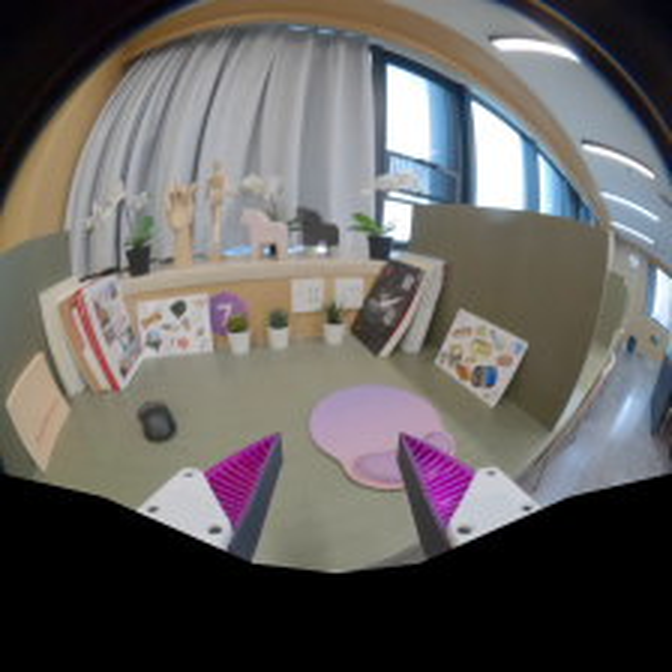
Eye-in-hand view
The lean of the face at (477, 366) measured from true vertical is 21 degrees.
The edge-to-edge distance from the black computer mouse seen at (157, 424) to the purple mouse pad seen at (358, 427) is 9.1 inches.
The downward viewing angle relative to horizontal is 24 degrees.
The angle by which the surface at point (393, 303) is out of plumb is 24 degrees.
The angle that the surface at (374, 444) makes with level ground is 4 degrees.
